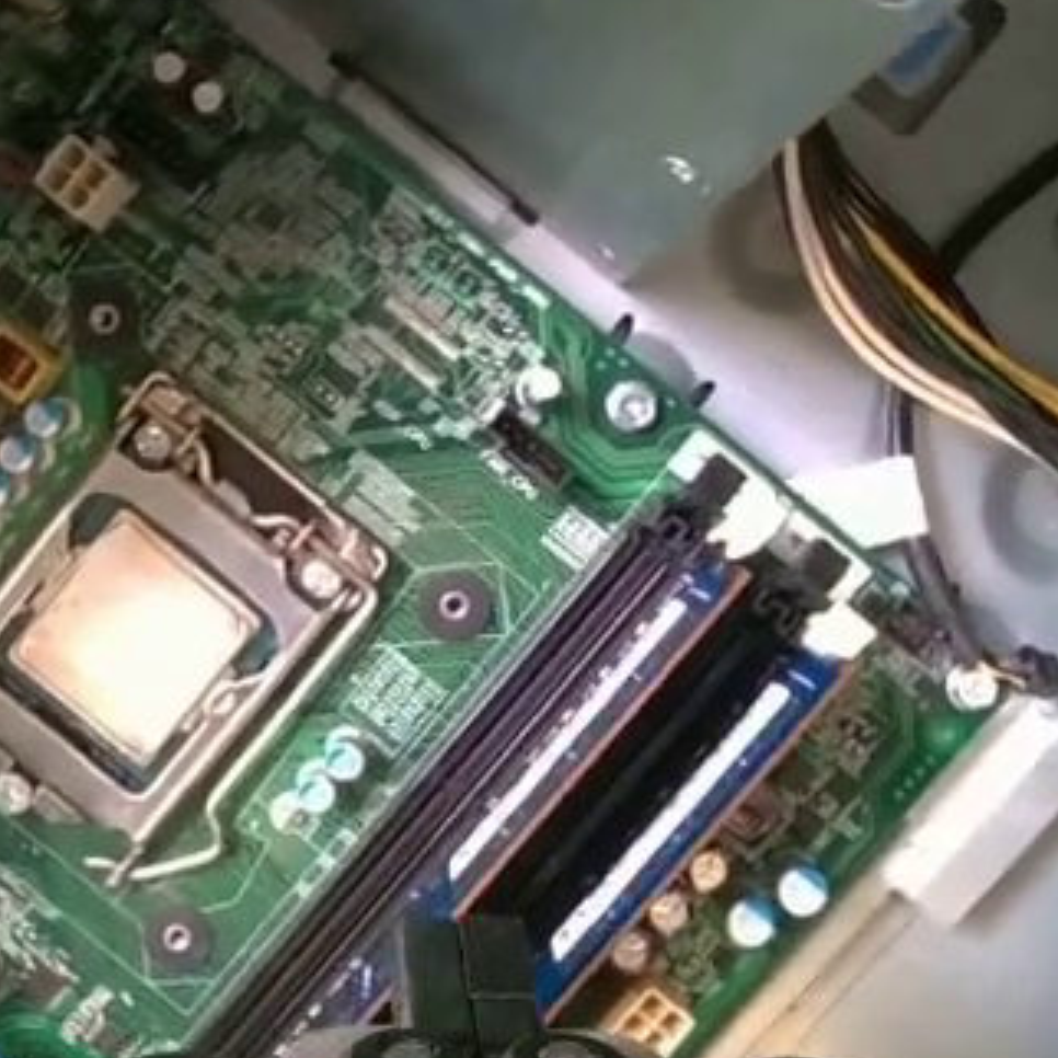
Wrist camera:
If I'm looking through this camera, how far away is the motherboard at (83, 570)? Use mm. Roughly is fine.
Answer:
approx. 215 mm
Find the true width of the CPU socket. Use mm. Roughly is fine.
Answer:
approx. 67 mm
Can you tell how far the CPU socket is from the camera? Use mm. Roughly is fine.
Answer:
approx. 214 mm
